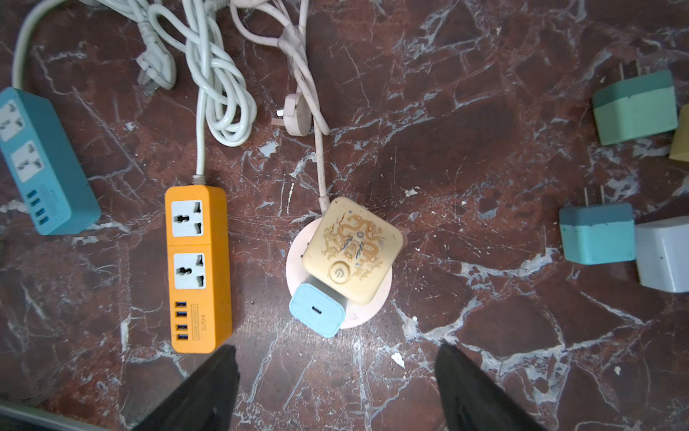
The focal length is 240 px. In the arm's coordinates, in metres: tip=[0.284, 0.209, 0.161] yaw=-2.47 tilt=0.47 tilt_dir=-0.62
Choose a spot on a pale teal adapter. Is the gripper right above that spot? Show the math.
Pale teal adapter: at (317, 304)
Spot straight below the gripper: (352, 294)
Error right in the image: about -0.028 m
Error up in the image: about -0.015 m
Image right, in the arm's axes = (cos(yaw), sin(yaw)) = (cos(-2.47), sin(-2.47)) = (-0.783, -0.622)
Image up, in the arm's axes = (-sin(yaw), cos(yaw)) = (0.622, -0.783)
Move = error right * image right + error up * image up = -0.028 * (-0.783, -0.622) + (-0.015) * (0.622, -0.783) = (0.013, 0.029) m
Goal = tip + move = (0.284, 0.209) + (0.013, 0.029) = (0.297, 0.238) m
Length of the move = sqrt(0.013^2 + 0.029^2) = 0.032 m
Lined up (within 0.02 m)? 0.032 >= 0.02, so no
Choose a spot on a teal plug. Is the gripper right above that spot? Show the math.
Teal plug: at (596, 228)
Spot straight below the gripper: (352, 294)
Error right in the image: about 0.199 m
Error up in the image: about 0.042 m
Image right, in the arm's axes = (cos(yaw), sin(yaw)) = (cos(-2.47), sin(-2.47)) = (-0.783, -0.622)
Image up, in the arm's axes = (-sin(yaw), cos(yaw)) = (0.622, -0.783)
Move = error right * image right + error up * image up = 0.199 * (-0.783, -0.622) + 0.042 * (0.622, -0.783) = (-0.130, -0.157) m
Goal = tip + move = (0.284, 0.209) + (-0.130, -0.157) = (0.154, 0.052) m
Length of the move = sqrt((-0.130)^2 + (-0.157)^2) = 0.204 m
Lined up (within 0.02 m)? 0.204 >= 0.02, so no
